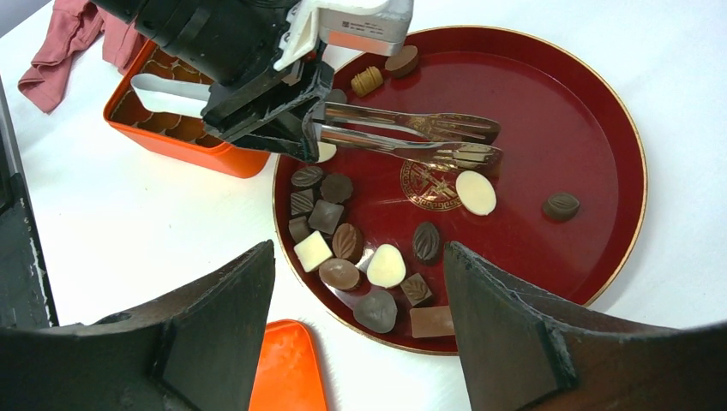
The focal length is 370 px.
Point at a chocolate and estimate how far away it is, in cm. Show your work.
Position in the image: (375, 308)
Edge pixels: (359, 300), (395, 320)
Size in the image = √((395 − 359)² + (320 − 300)²) = 41 px
Actual size ≈ 3.2 cm
Depth = focal length × actual size / size in the image = 370 × 3.2 / 41 = 28.9 cm
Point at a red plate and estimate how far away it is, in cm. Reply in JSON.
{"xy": [493, 74], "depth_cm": 35.6}
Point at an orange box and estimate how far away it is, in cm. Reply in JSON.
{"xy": [167, 133], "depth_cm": 38.1}
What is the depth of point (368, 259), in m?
0.317
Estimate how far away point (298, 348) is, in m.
0.306
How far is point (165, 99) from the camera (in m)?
0.260
